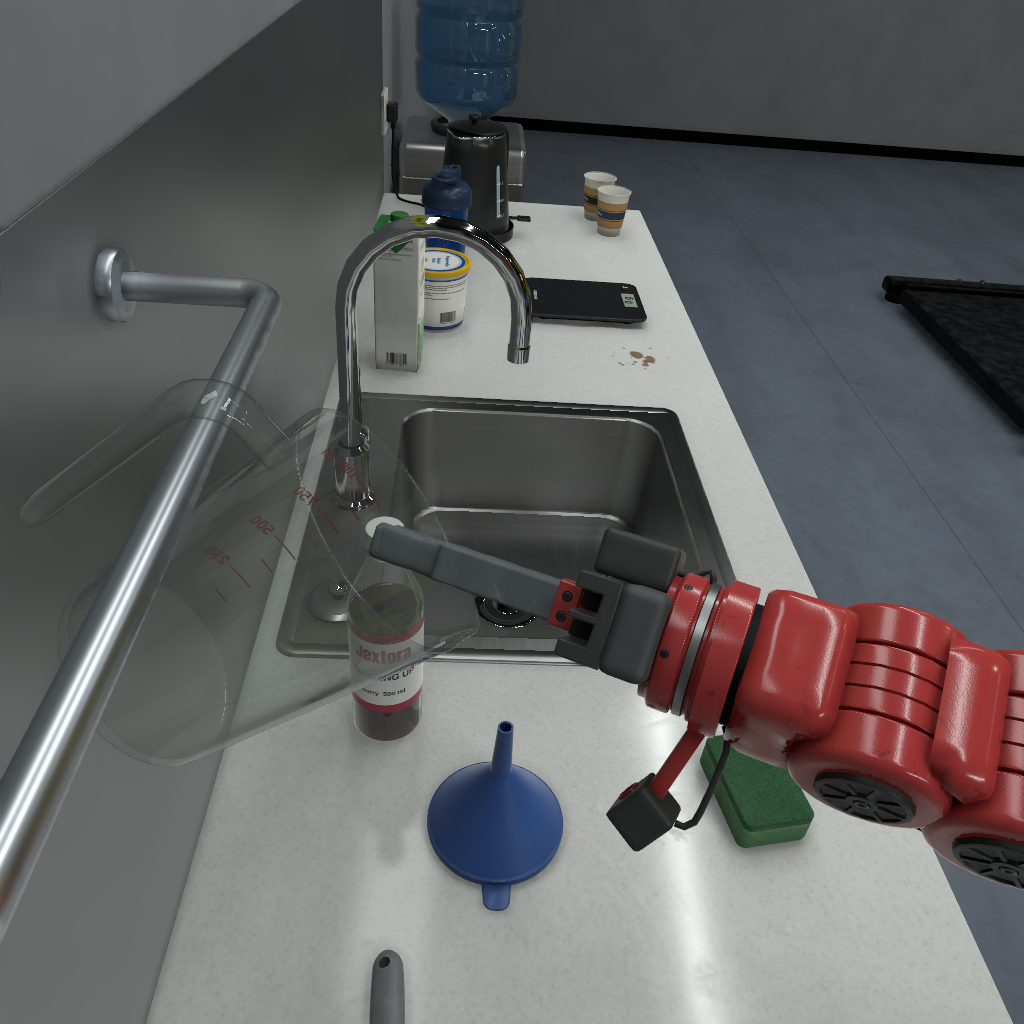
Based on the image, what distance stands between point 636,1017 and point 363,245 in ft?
2.384

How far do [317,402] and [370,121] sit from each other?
799 mm

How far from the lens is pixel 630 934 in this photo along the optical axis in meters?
0.665

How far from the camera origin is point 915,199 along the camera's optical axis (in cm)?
570.8

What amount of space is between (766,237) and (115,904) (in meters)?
4.965

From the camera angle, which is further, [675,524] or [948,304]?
[948,304]

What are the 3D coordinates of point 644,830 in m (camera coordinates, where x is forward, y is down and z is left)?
(0.386, 0.142, -0.059)

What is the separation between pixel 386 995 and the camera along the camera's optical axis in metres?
0.597

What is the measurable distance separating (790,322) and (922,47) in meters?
3.710

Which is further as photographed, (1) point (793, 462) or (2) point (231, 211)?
(1) point (793, 462)

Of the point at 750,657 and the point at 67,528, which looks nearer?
the point at 750,657

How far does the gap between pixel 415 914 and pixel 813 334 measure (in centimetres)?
363.7

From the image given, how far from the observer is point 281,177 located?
90.7cm

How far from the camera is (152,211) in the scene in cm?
53.6

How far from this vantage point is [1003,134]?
6530 mm

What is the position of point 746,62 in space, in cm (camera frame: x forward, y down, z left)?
(618.1, -321.4, -167.7)

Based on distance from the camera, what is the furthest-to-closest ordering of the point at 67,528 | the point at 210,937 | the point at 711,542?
the point at 711,542
the point at 210,937
the point at 67,528

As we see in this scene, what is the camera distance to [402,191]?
2256mm

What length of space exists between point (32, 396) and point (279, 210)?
1.883 feet

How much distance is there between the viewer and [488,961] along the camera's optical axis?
0.640 meters

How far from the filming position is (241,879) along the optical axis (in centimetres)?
67.6

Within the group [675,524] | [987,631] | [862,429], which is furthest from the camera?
[862,429]

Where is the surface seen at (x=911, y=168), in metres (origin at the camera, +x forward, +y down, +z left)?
(6.367, -2.530, -2.942)
